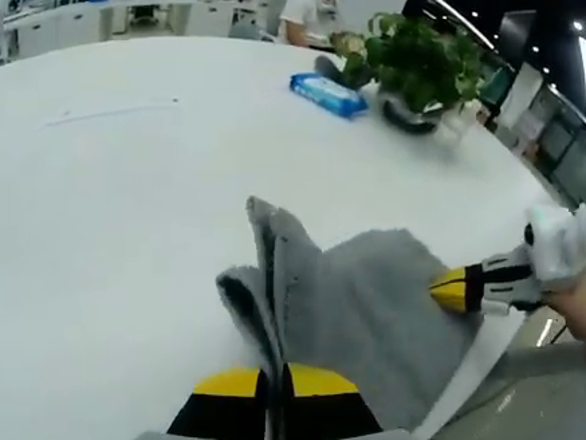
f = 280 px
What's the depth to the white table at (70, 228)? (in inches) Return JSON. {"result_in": 8.8}
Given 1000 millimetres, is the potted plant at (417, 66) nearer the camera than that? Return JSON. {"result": true}
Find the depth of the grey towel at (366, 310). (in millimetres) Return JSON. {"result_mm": 251}
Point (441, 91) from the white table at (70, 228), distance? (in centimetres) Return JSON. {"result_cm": 70.3}
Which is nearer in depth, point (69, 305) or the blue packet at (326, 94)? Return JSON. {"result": "point (69, 305)"}
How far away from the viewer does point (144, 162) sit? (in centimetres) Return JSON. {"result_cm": 31.7}
